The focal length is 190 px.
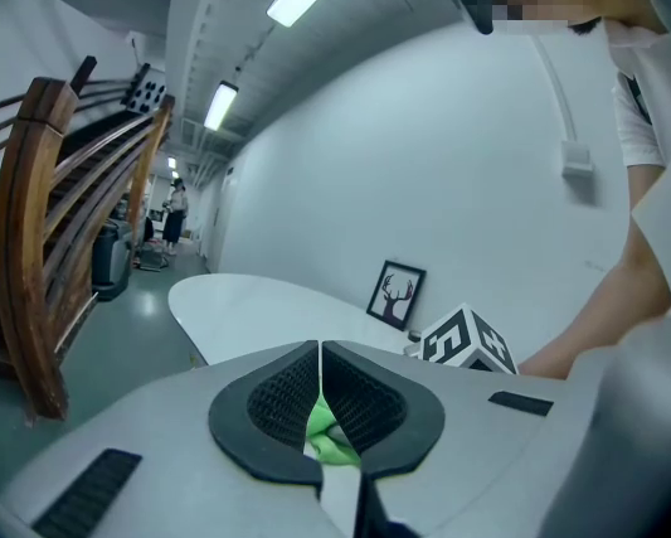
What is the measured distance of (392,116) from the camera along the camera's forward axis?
0.678 m

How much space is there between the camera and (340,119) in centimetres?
90.5

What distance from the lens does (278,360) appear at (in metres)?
0.086

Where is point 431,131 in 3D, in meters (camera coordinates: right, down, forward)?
(0.365, -0.492, 0.564)

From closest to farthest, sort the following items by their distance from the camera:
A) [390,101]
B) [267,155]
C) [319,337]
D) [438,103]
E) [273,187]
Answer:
1. [319,337]
2. [438,103]
3. [390,101]
4. [273,187]
5. [267,155]

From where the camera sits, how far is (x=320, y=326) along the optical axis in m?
0.488

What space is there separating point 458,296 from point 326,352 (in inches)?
21.43

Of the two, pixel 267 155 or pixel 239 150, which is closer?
pixel 267 155

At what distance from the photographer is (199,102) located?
1.674 metres

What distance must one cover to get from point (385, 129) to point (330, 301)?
0.773 metres

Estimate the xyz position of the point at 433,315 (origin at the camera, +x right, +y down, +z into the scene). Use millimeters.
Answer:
(300, 145, 555)

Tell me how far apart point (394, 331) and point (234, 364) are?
0.557 m

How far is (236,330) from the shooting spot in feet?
1.161

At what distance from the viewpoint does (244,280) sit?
67.5 centimetres

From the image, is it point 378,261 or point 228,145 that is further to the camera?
point 228,145

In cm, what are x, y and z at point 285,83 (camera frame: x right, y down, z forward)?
(-49.9, -198.7, 145.0)

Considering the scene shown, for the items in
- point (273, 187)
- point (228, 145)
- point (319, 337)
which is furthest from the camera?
point (228, 145)

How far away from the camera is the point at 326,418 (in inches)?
7.37

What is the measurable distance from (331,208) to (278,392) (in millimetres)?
898

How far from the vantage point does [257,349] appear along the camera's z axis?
321 millimetres

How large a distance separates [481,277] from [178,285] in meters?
0.850

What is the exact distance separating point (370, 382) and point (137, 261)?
3144 millimetres

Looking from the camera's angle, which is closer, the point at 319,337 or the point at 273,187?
the point at 319,337
